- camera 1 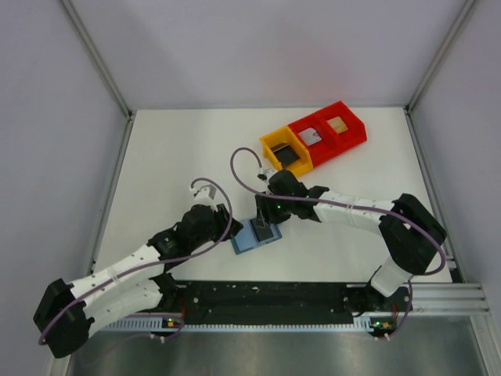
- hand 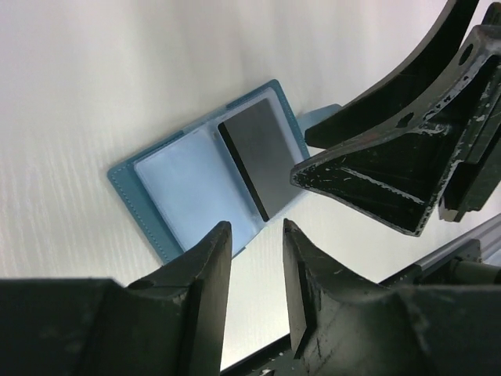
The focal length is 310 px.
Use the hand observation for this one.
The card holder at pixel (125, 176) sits 96 millimeters from the gripper's fingertips.
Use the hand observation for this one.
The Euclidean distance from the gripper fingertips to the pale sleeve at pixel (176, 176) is 80 millimeters.
